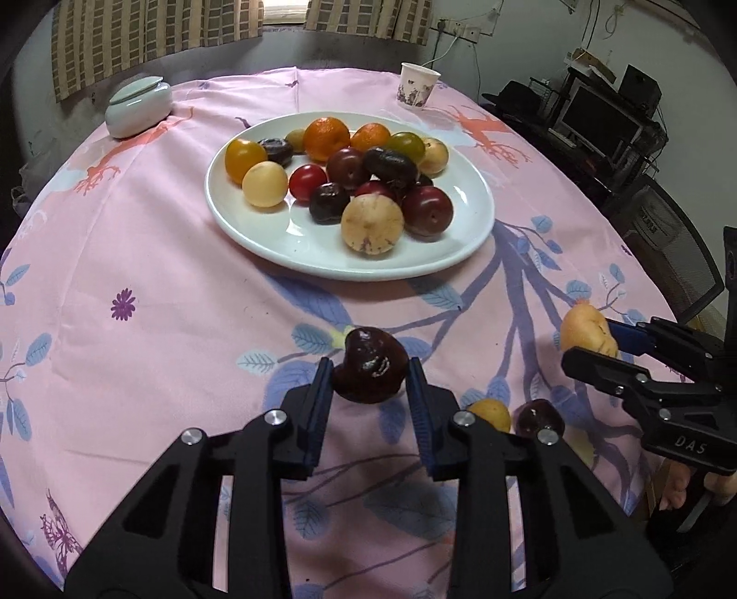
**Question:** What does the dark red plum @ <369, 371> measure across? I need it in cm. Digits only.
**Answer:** 2.7

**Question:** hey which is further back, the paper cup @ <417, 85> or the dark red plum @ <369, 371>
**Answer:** paper cup

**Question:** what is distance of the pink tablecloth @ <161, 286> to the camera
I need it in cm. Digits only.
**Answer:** 16.4

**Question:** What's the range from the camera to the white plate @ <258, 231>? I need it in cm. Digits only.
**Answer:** 19.3

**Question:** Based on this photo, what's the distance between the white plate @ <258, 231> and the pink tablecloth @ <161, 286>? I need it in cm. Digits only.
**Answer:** 8.5

